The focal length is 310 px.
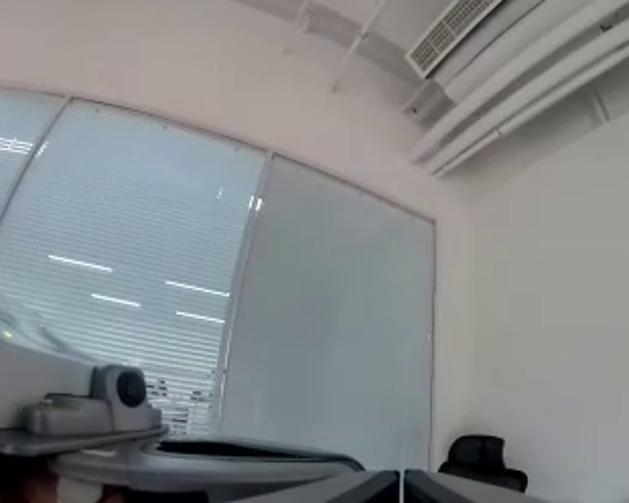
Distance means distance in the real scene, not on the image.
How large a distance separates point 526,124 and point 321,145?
4.897ft

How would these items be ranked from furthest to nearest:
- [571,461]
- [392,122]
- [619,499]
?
[392,122]
[571,461]
[619,499]

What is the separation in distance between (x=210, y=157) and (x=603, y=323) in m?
2.177

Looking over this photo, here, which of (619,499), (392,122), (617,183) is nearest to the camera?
(619,499)

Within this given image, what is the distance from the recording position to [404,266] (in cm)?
182.4

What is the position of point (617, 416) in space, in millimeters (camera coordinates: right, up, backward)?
(1308, -681, -778)

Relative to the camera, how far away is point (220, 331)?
138.2cm

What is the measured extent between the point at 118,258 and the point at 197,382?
0.658 meters

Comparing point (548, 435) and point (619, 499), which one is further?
point (548, 435)

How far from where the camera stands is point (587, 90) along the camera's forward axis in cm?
141.4

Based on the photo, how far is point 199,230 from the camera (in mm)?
1529

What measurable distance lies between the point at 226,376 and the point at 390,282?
1022 mm

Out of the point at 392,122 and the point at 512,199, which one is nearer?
the point at 512,199

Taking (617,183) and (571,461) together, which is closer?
(571,461)

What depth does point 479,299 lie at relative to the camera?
186.3 centimetres

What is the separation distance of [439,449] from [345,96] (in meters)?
2.449

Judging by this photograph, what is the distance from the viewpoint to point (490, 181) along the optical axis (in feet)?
6.882

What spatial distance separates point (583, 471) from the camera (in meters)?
0.816

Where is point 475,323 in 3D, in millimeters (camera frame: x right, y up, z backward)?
(1089, -468, -1841)

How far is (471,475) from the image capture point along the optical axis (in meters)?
1.135

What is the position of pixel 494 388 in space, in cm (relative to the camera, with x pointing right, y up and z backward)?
(108.3, -82.3, -151.9)

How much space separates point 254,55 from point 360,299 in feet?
5.804

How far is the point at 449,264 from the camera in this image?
77.04 inches
